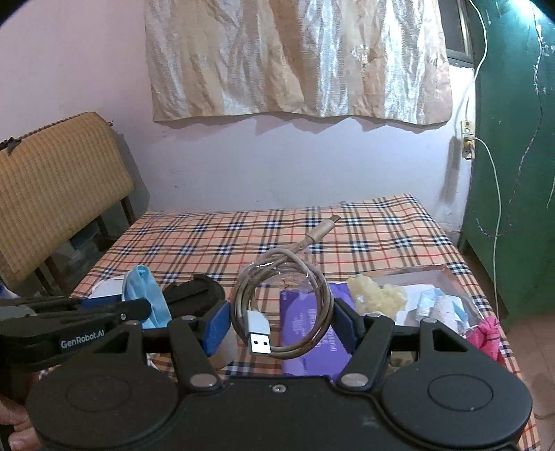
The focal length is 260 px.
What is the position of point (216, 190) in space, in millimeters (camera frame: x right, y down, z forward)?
(-293, -249, 1175)

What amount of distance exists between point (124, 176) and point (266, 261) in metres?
1.13

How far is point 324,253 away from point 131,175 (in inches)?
45.74

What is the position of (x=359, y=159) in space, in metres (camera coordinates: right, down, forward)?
(0.335, -0.352, 1.001)

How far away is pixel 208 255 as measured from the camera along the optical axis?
1.824 ft

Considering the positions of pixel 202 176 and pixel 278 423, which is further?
pixel 202 176

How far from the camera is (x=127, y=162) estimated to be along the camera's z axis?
1.14 metres

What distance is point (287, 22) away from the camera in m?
0.70

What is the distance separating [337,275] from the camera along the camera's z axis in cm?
46.8

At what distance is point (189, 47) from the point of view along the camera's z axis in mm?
767

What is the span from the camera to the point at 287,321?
30.3 centimetres

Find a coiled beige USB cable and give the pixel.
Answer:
[281, 312]

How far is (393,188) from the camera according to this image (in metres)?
1.04

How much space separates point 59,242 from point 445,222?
1679mm

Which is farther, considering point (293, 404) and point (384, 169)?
point (384, 169)

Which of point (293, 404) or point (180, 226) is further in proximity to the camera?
point (180, 226)

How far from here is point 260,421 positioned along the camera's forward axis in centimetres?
4.4

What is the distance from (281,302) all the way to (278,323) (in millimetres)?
72
